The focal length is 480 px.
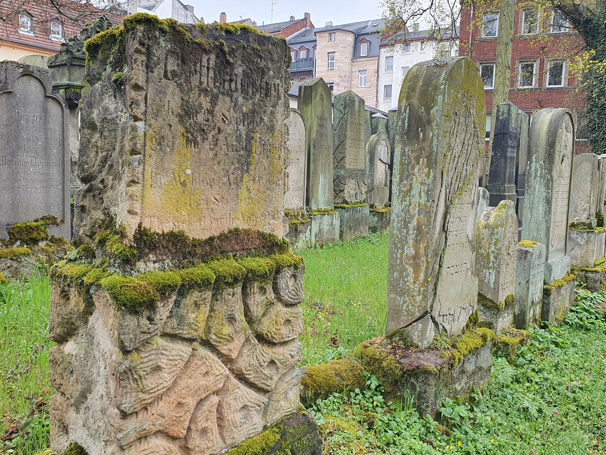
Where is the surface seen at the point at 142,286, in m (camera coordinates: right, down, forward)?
(-0.58, 0.21, 1.72)

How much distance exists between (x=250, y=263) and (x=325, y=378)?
168cm

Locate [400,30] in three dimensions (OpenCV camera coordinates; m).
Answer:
(3.47, -7.01, 16.97)

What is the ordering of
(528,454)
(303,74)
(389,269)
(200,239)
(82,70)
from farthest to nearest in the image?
1. (303,74)
2. (82,70)
3. (389,269)
4. (528,454)
5. (200,239)

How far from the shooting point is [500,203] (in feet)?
15.9

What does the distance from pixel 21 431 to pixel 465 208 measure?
11.2 ft

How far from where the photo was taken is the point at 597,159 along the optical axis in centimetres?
811

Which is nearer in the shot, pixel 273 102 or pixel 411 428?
pixel 273 102

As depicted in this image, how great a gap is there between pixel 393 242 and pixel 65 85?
8.55 m

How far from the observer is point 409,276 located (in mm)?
3653

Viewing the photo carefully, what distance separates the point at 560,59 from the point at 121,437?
2468 cm

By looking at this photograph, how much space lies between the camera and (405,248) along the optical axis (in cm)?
367

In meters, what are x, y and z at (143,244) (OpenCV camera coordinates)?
(-0.61, 0.07, 1.82)

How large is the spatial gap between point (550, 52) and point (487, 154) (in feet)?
28.7

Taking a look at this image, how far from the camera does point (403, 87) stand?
377 cm

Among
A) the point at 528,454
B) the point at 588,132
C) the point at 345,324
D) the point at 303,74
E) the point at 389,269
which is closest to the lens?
the point at 528,454

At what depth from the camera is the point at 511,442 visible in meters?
3.31

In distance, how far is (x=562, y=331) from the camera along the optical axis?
19.4 ft

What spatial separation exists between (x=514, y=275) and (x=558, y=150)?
6.62 ft

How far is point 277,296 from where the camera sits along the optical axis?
2.33 meters

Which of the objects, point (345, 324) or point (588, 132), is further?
point (588, 132)

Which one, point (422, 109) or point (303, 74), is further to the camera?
point (303, 74)

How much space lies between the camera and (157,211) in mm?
1866
